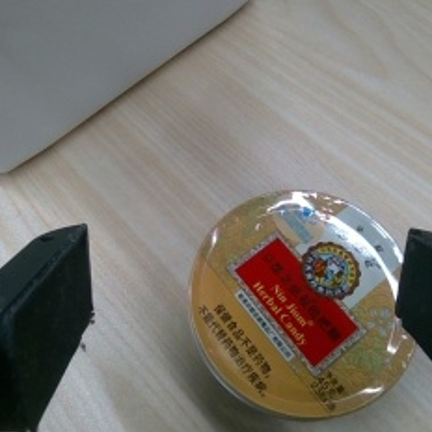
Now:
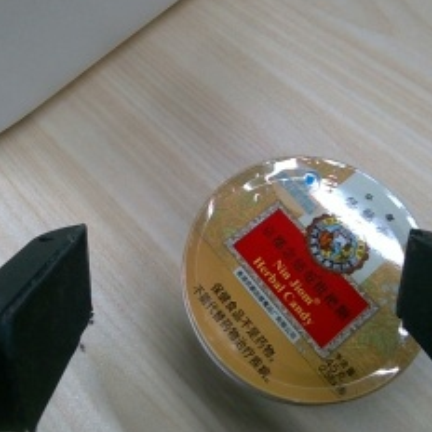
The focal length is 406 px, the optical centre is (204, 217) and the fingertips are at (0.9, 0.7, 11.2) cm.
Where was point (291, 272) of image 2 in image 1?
[287, 296]
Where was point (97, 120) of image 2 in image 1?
[114, 151]
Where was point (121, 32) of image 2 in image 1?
[138, 72]
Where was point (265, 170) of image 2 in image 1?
[266, 202]
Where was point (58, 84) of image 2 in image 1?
[80, 118]
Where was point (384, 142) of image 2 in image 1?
[378, 177]
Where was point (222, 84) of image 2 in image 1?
[229, 121]
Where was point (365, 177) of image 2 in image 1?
[357, 211]
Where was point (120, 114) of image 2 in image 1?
[135, 146]
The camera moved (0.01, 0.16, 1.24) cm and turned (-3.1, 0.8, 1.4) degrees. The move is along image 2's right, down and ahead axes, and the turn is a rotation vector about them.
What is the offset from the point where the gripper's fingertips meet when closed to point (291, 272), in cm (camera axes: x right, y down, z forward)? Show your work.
Match in image 1: (287, 296)
Lens distortion: small
With the camera's turn undone = (287, 296) rotated by (3.1, -0.8, -1.4) degrees = (282, 271)
Shift in x = 282 - 291 = -9 px, too small to triangulate
Depth ≈ 10.7 cm
Right of the camera = (x - centre x) * depth / focal length = (291 - 204) * 10.7 / 406 = 2.3 cm
Down from the camera = (y - centre y) * depth / focal length = (272 - 217) * 10.7 / 406 = 1.4 cm
From the fingertips = (right, down, depth) - fingertips = (2.3, 1.4, 10.7) - (0.9, 0.7, 11.2) = (1.4, 0.7, -0.5) cm
Between the fingers? yes
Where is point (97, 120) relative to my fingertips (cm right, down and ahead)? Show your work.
Match in image 1: (114, 151)
Lens distortion: small, but the point shifts too little to triangulate reliably
Depth ≈ 15.7 cm
Right of the camera = (x - centre x) * depth / focal length = (97 - 204) * 15.7 / 406 = -4.1 cm
Down from the camera = (y - centre y) * depth / focal length = (120 - 217) * 15.7 / 406 = -3.8 cm
From the fingertips = (right, down, depth) - fingertips = (-4.1, -3.8, 15.7) - (0.9, 0.7, 11.2) = (-5.0, -4.5, 4.5) cm
Between the fingers? no
